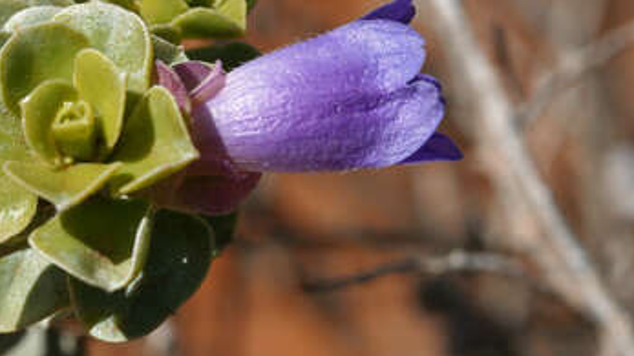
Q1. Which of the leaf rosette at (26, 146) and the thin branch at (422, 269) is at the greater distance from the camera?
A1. the thin branch

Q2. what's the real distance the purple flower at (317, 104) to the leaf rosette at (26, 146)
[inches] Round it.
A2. 1 in

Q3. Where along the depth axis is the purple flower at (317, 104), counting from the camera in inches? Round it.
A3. 5 in

